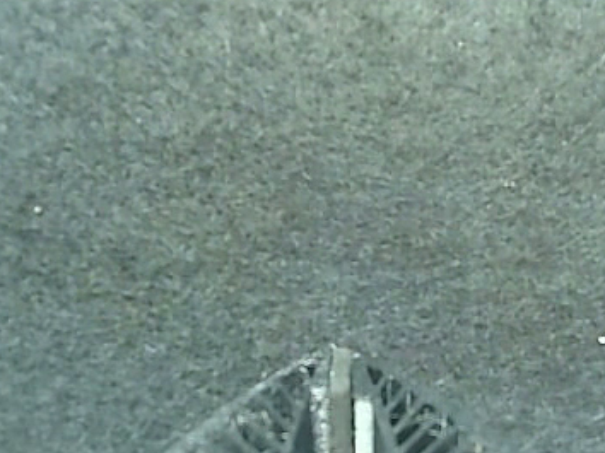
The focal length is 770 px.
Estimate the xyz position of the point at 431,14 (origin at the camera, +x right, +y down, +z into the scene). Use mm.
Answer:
(20, -33, 119)

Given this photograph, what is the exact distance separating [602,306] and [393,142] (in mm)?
43

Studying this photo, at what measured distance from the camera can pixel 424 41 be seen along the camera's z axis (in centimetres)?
11.9

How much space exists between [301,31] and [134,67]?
0.086 feet

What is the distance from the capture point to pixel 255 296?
0.128 metres

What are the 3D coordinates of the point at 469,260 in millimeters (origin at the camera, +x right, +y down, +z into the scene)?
(27, 5, 121)

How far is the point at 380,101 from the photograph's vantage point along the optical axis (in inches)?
4.73

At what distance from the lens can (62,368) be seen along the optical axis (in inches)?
5.17

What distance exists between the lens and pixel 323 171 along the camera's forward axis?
12.5 cm

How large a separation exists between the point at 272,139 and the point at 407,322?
37 millimetres

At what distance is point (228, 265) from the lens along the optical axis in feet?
0.422

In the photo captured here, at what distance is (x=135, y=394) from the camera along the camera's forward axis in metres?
0.130

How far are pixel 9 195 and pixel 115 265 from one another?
0.79 inches

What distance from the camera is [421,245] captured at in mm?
124

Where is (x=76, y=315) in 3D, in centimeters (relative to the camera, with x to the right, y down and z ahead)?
(-3.6, 1.4, 13.1)

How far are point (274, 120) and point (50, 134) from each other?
3.6 centimetres

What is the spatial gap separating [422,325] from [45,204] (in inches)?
2.52

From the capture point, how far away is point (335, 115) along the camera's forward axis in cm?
12.1
